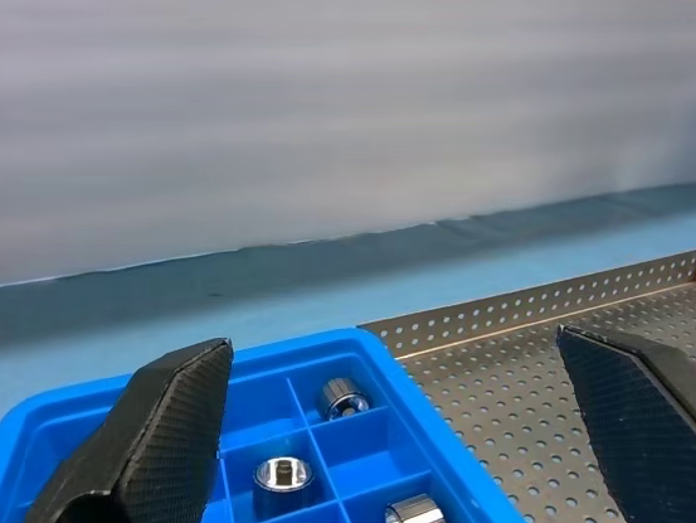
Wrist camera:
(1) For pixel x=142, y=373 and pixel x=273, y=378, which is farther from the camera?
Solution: Pixel x=273, y=378.
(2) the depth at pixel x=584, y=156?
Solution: Around 0.860 metres.
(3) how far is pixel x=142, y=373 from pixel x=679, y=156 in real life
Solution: Around 1.112 metres.
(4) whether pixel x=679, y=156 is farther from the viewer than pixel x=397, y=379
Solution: Yep.
